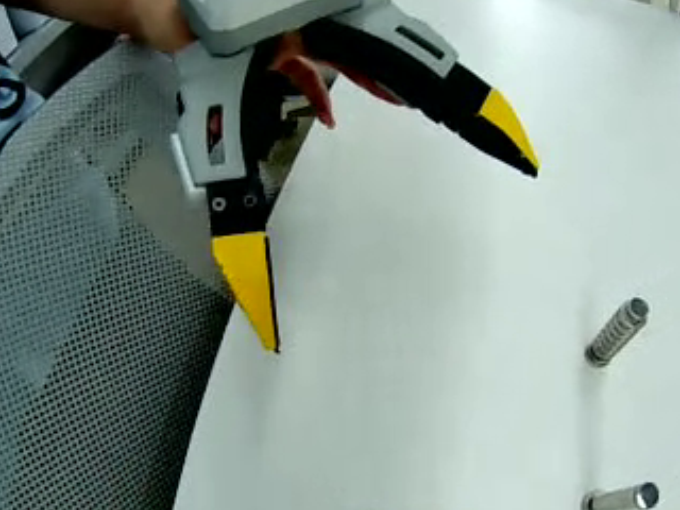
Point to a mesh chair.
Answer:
(35, 438)

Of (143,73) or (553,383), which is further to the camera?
(143,73)

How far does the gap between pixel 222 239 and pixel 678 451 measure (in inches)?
10.11

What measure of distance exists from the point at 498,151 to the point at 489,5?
1.301 feet

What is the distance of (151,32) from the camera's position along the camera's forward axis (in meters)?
0.188

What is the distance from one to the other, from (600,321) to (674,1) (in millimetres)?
2372

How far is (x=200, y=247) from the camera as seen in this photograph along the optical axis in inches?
11.75

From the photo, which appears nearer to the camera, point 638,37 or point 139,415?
point 139,415

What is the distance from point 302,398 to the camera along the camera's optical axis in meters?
0.233

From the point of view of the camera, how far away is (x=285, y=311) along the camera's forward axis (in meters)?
0.266

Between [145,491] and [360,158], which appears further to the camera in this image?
[360,158]

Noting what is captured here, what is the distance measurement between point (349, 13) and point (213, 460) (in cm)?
23.5

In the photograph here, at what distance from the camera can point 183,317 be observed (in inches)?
11.16

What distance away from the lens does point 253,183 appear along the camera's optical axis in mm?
173

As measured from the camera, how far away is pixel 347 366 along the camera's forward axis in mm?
240

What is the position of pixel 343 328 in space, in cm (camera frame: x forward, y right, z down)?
(25.4, 0.2, 4.2)

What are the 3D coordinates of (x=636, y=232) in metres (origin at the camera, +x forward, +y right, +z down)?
(0.265, 0.205, -0.023)

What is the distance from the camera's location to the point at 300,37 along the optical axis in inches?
7.92
